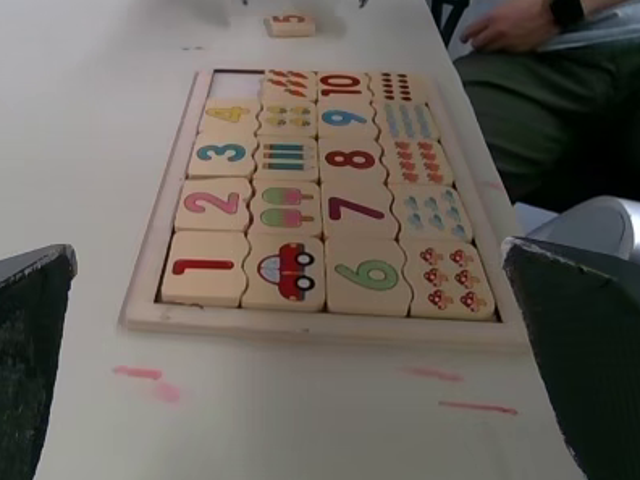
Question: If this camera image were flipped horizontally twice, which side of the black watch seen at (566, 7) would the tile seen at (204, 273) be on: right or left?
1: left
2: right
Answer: 1: left

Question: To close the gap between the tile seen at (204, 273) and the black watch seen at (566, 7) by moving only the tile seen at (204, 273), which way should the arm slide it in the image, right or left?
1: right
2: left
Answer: 1: right

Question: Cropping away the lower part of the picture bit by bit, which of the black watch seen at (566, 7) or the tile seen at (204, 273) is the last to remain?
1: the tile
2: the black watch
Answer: 2: the black watch

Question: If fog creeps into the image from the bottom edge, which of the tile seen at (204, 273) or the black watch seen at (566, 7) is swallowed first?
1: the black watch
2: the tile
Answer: 2: the tile

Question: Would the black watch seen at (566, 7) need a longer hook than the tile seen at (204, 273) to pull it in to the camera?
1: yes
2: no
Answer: 1: yes

